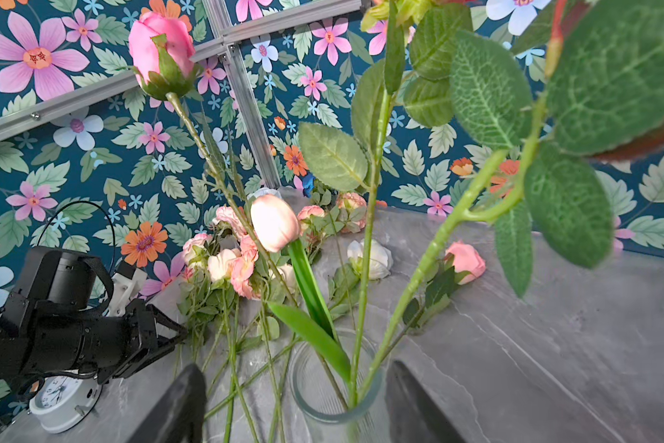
Question: How far to go forward till I'm level with the stem near (384, 104)?
Answer: 146mm

Question: In the wrist cam, what up/down offset separates the end effector's pointing axis from the stem near (384, 104)?
Answer: 44mm up

Question: how much do we shift the wrist sideways to center the fingers on the stem near (384, 104)
Answer: 61mm to the right

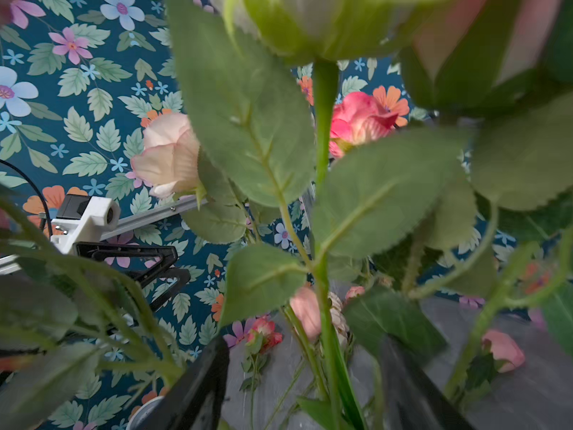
Question: How far to go forward till I'm level with the pink rose near (164, 166)?
Answer: 125mm

Question: In the wrist cam, what up/down offset separates the end effector's pointing axis from the pink rose near (164, 166)?
Answer: 30mm up

Question: how much do we shift the wrist sideways to center the fingers on the pink rose near (164, 166)
Answer: 108mm to the left

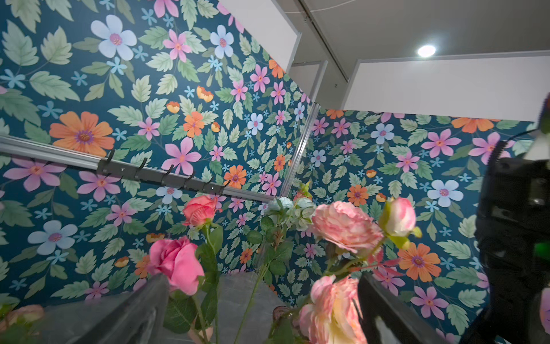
Question: How far to go forward till I'm level with the hot pink rose near (174, 262)?
Answer: 72mm

Question: how much do we shift the wrist sideways to center the fingers on the hot pink rose near (174, 262)
Answer: 92mm to the left

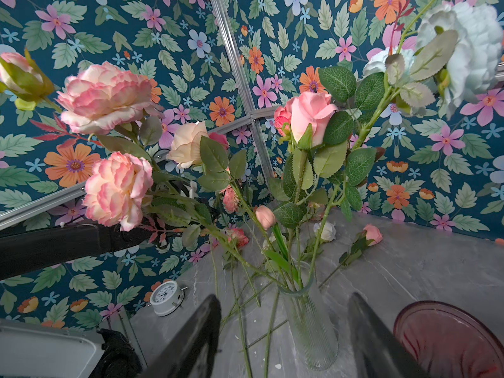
Question: How far to go forward till I'm level with the pink rose near (117, 186)?
Answer: 100mm

Question: how much do we shift the wrist sideways to center the fingers on the pink rose near (117, 186)
Answer: 141mm to the left

